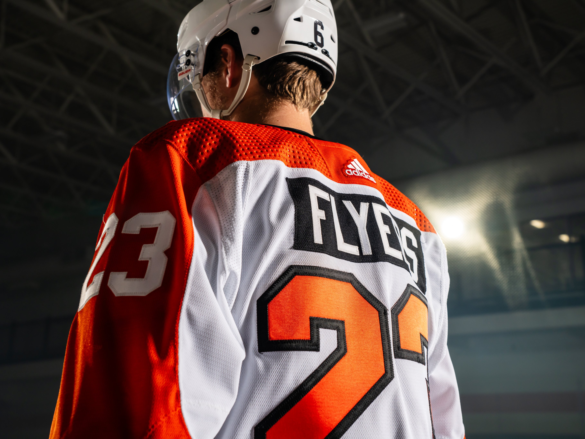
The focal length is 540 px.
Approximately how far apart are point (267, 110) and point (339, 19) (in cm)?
539

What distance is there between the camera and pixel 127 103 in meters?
7.35

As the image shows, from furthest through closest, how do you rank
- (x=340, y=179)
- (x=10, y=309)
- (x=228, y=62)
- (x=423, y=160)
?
(x=10, y=309) → (x=423, y=160) → (x=228, y=62) → (x=340, y=179)

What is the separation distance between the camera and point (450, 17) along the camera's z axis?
5.43m

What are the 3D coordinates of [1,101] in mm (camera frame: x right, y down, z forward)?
(-4017, -1626, 7607)

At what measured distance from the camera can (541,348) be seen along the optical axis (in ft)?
21.6

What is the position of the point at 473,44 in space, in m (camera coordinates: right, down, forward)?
(2.07, -2.00, 6.19)

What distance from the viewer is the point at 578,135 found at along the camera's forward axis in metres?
6.60

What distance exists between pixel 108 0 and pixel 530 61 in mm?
4950

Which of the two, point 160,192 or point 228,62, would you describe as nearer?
point 160,192

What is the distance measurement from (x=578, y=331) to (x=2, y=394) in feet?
33.4

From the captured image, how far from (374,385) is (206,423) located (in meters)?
0.25

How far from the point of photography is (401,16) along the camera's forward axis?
17.3 ft

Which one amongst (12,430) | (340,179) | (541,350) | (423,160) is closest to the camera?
(340,179)

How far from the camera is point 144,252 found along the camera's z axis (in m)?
0.60

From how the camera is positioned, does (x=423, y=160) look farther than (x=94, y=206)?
No

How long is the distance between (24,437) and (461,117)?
8.50 meters

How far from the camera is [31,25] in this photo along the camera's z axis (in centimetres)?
624

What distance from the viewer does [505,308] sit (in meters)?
6.97

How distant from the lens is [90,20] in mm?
5928

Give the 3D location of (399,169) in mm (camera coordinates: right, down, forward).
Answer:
(1602, -743, 8141)

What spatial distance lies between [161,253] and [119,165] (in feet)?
30.7

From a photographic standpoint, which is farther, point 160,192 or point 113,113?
point 113,113
